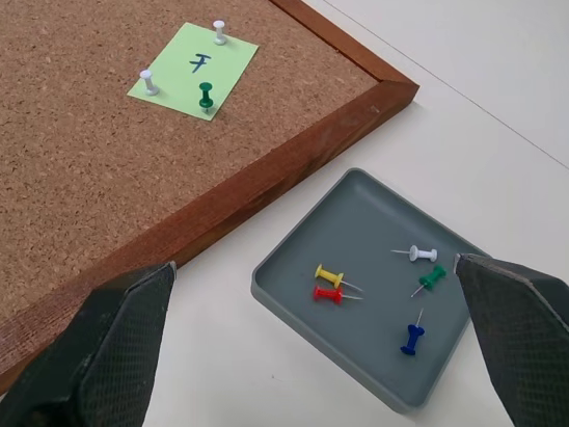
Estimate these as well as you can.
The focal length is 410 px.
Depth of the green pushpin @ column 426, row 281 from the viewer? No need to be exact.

It's 20 centimeters away.

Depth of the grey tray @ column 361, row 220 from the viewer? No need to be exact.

It's 22 centimeters away.

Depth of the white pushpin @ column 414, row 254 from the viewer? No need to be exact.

It's 21 centimeters away.

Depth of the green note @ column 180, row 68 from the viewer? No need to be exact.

It's 24 centimeters away.

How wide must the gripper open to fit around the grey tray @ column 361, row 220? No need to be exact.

My estimate is 9 centimeters.

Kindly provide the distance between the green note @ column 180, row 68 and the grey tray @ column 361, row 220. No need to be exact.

My estimate is 14 centimeters.

